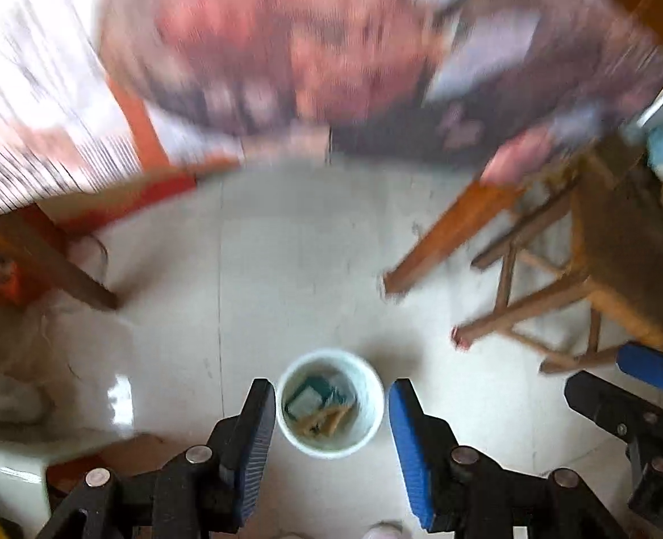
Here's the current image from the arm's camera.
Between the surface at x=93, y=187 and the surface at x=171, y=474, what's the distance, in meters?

0.282 m

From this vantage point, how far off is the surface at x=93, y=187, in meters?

0.250 m

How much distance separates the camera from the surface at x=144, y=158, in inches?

9.2 in

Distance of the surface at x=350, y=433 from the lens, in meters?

0.572 m

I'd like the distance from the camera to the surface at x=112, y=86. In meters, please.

0.162 m

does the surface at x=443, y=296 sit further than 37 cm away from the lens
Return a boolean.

True

